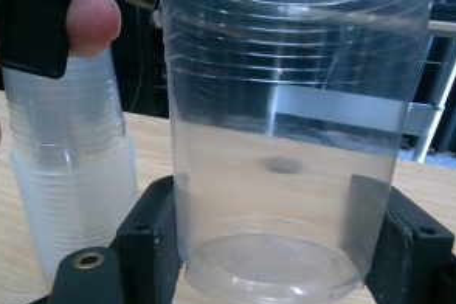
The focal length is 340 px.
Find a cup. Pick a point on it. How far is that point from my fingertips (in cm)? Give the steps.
Where the fingertips would meet: at (260, 205), depth ≈ 11.2 cm
Cup: at (292, 72), depth ≈ 6.7 cm
Forward = object depth - fingertip depth = 6.7 - 11.2 = -4.5 cm
Right of the fingertips ≈ 0.3 cm
Down from the fingertips ≈ -2.9 cm
Total distance = √(forward² + right² + down²) = √((-4.5)² + 0.3² + (-2.9)²) = 5.4 cm
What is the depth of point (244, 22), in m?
0.06
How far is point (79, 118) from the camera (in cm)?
17.3
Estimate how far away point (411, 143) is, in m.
2.01
